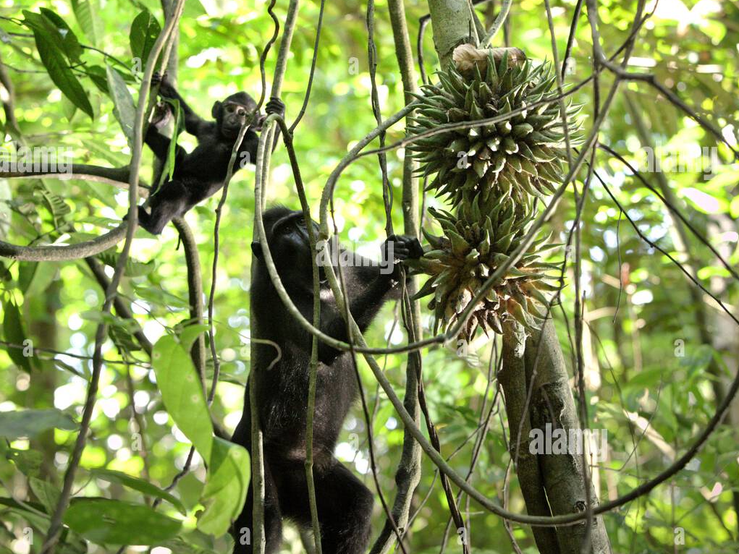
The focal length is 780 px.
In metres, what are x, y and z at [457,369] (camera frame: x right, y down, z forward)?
(0.65, 0.68, 5.70)

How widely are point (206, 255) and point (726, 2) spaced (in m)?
4.81

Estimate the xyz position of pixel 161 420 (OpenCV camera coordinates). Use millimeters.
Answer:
(-1671, 1156, 6191)

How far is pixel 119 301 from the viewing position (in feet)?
10.8

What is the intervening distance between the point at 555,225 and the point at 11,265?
10.4ft

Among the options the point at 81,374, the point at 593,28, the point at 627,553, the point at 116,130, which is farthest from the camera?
the point at 116,130

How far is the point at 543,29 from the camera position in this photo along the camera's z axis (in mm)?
5476

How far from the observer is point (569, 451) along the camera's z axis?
1.82m

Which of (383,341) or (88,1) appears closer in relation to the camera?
(88,1)

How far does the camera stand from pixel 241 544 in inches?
123

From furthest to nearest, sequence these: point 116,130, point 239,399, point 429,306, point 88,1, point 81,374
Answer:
1. point 239,399
2. point 116,130
3. point 88,1
4. point 81,374
5. point 429,306

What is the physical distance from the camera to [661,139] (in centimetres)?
582

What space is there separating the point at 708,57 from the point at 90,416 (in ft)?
18.2

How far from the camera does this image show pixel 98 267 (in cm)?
343

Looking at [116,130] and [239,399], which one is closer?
[116,130]

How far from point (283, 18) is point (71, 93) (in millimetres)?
3154

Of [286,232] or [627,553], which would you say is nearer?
[286,232]

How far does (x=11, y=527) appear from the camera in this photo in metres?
6.98

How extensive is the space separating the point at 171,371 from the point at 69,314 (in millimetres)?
8312

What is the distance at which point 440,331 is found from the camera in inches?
81.5

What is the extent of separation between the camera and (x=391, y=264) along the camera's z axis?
2.26 meters

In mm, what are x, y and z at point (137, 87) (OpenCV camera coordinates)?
(-924, -753, 3078)

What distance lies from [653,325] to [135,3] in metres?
4.27
